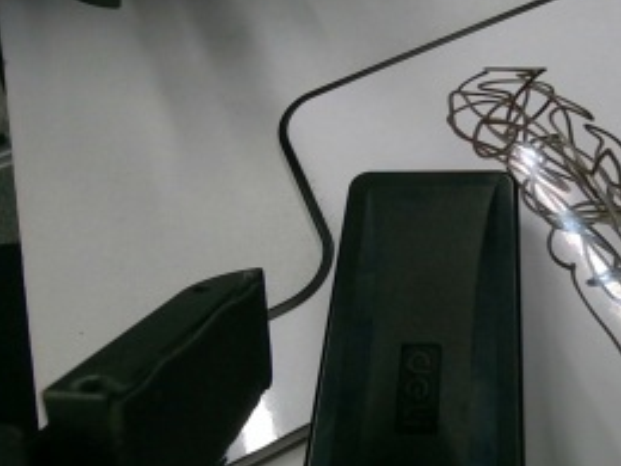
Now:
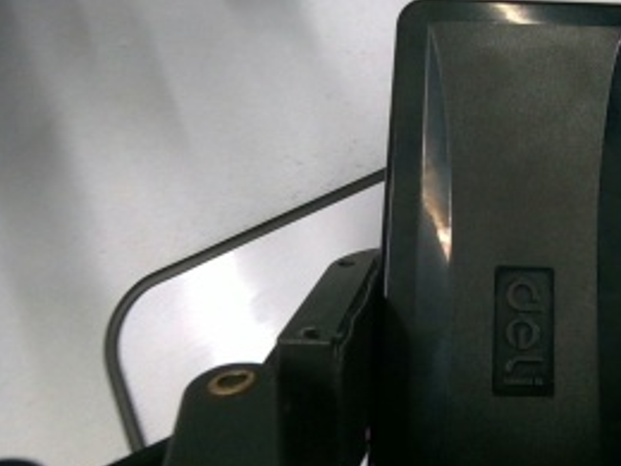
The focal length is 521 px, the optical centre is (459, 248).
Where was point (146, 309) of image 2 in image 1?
[303, 116]
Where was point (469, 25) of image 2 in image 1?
moved
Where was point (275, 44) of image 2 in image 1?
out of view
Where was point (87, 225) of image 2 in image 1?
[262, 81]
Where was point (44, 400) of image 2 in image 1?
[235, 171]
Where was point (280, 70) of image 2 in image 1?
out of view
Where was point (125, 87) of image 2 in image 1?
[285, 12]
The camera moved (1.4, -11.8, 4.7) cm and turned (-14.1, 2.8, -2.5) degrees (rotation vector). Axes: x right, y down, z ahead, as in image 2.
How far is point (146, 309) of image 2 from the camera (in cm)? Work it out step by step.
Same point in image 1: (303, 116)
Lens distortion: small
Corrected for the turn = (303, 116) rotated by (14.1, -2.8, 2.5) degrees = (266, -45)
Shift in y = -45 - 309 = -354 px
Pixels from centre = -45 - 248 = -293 px
Depth = (focal length * move down - pixels from centre * move ahead) / shift = (521 * (-11.8) - (-293) * 4.7) / (-354) = (-6147.8 - (-1377.1)) / (-354) = -4770.7 / (-354) = 13.5 cm
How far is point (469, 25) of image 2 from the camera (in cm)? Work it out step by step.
Same point in image 1: it moved, so can't triangulate
Depth by eye ~ 8.6 cm
